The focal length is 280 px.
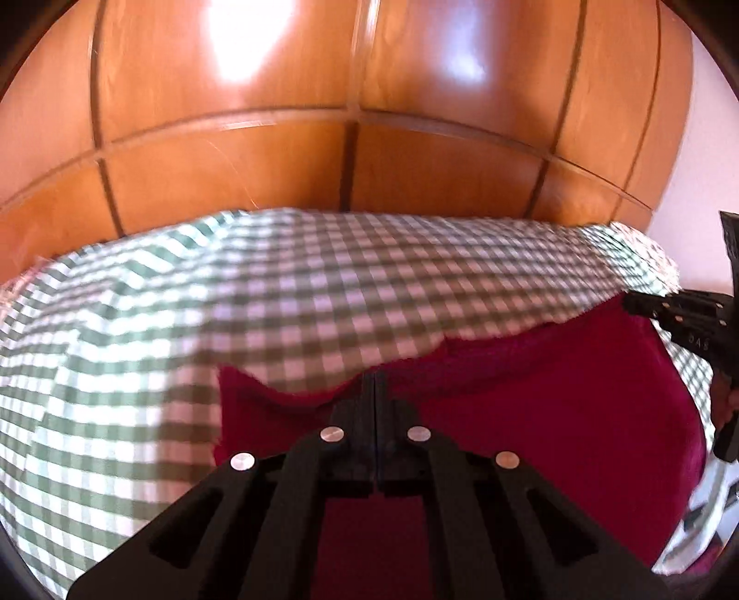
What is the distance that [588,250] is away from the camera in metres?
0.424

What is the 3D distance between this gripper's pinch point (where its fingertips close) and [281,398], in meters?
0.067

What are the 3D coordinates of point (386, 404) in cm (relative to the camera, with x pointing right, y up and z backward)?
(0.6, -3.3, -9.4)

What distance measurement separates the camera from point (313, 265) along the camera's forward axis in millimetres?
280

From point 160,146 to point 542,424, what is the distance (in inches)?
21.37

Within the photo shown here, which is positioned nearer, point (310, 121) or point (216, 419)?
point (216, 419)

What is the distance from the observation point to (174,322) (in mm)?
207

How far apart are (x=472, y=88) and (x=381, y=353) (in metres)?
0.415

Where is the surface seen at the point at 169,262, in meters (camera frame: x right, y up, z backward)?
(-0.230, 0.053, -0.264)

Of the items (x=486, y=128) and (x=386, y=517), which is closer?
(x=386, y=517)

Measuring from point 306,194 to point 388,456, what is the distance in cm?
40.6

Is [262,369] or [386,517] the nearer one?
[386,517]

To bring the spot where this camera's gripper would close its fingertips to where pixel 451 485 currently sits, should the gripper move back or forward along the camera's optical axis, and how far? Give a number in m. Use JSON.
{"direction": "back", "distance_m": 0.075}

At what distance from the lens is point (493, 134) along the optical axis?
38.1 centimetres

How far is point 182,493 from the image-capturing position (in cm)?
11.9

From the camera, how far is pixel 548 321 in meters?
0.265

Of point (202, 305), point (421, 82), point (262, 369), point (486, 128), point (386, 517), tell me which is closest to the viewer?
point (386, 517)

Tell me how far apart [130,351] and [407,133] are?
44.1 cm

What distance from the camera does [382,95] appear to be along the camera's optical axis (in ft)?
1.033

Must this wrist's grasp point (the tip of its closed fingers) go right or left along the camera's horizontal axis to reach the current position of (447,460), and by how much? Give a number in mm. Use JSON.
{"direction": "right", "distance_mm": 21}

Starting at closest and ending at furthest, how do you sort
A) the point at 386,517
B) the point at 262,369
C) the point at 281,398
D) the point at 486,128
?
the point at 386,517, the point at 281,398, the point at 262,369, the point at 486,128

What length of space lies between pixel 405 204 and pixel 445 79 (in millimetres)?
224

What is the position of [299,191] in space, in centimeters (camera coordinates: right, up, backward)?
(-10.5, 17.7, -39.5)

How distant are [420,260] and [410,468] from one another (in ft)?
0.844

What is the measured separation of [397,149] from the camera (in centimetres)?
38.0

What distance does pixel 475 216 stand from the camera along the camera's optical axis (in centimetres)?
49.8

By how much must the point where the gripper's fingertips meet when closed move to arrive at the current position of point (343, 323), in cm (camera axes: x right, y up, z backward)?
(-2.1, 2.3, -10.1)
